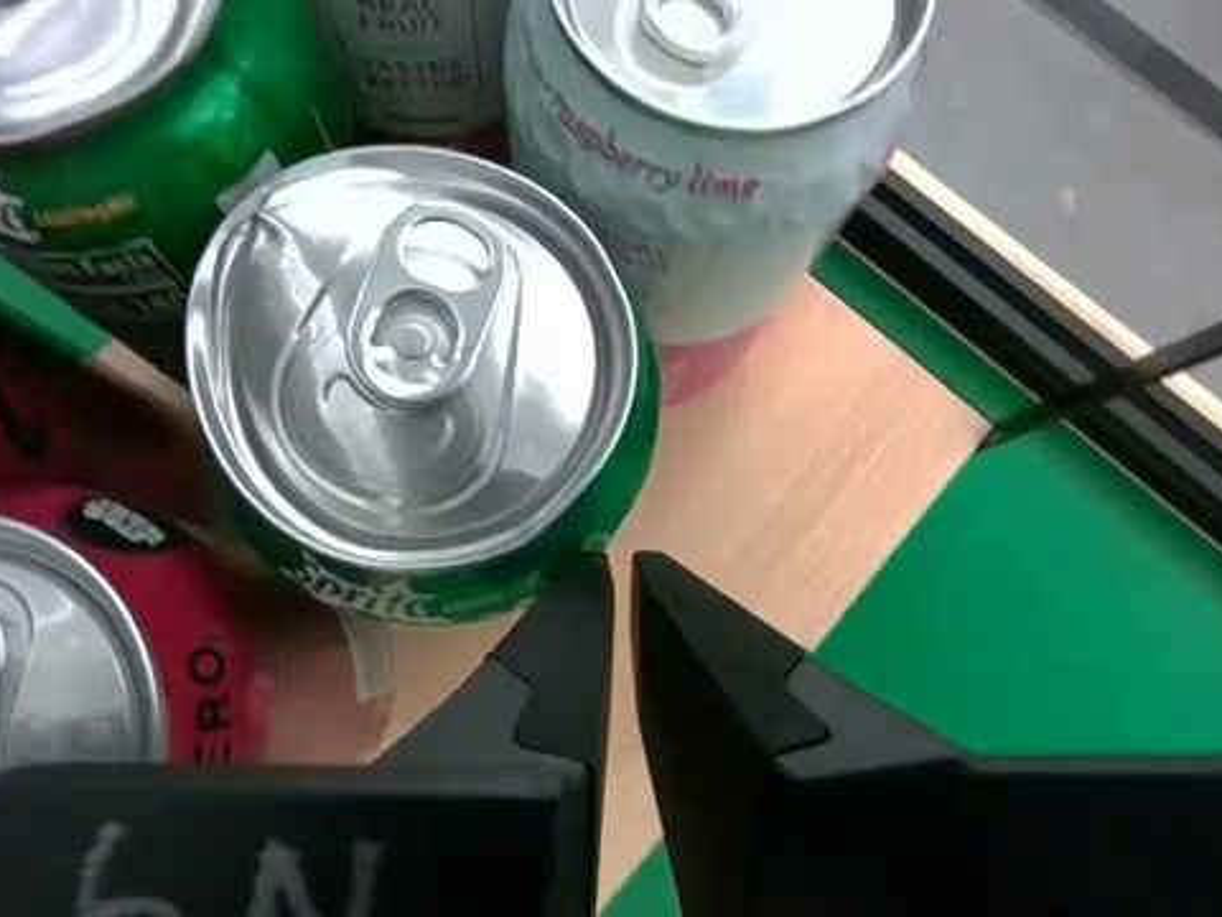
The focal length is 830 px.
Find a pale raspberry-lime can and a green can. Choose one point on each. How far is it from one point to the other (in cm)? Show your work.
Pale raspberry-lime can: pixel (726, 154), depth ≈ 11.3 cm
Green can: pixel (423, 383), depth ≈ 10.6 cm
Gap in the image plane ≈ 5.1 cm
Depth gap = 11.3 - 10.6 = 0.7 cm
Total distance = √(gap in the image plane² + depth gap²) = √(5.1² + 0.7²) = 5.1 cm
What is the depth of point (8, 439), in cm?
12.9
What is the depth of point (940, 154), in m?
1.223
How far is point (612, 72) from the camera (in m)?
0.110
